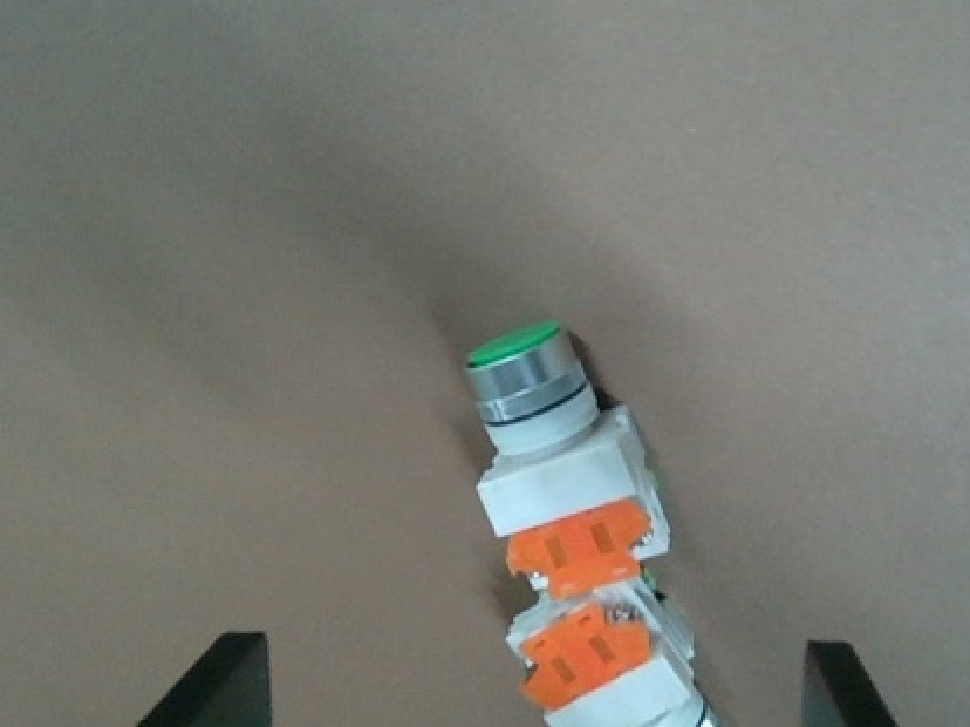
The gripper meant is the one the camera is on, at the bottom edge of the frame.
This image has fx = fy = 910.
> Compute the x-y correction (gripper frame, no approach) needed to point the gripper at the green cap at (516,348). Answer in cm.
To center the green cap at (516,348) on the tool axis, the gripper moves 0.8 cm to the left and 5.8 cm up.
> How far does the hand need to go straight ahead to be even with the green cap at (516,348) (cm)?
In the pointing direction, the distance still to close between the jaws and the green cap at (516,348) is 5.4 cm.
